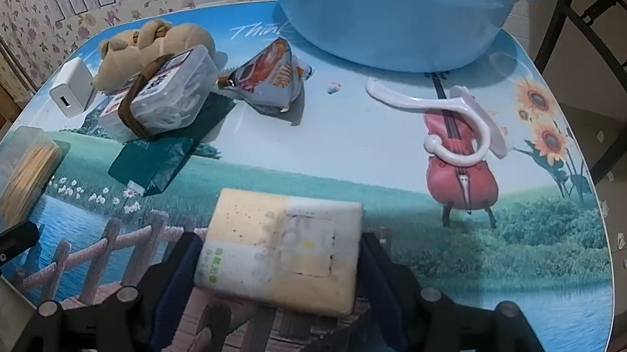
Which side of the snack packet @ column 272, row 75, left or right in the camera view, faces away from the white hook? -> left
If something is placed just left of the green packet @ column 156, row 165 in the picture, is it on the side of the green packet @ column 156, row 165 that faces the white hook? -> no
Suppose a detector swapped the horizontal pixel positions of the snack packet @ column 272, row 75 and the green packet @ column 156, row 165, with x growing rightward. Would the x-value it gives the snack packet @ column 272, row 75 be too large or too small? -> too small
